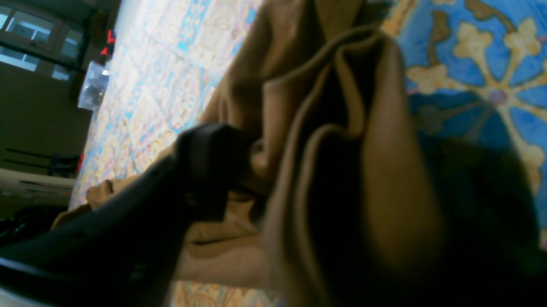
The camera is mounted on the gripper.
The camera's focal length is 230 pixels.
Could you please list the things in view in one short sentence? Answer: There is a crumpled brown cloth on a blue and cream patterned surface, with a blurry dark shape in front and a window in the background.
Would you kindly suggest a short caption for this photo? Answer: Close-up at a patterned surface
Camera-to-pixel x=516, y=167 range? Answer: Relative to the camera, pixel x=516, y=167 sits at a depth of 2.8 inches.
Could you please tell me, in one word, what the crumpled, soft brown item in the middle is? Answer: Cloth
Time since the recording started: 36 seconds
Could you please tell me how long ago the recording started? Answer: 36 seconds ago
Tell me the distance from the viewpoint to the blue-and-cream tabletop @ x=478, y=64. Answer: The blue-and-cream tabletop @ x=478, y=64 sits 3.2 inches from the camera.
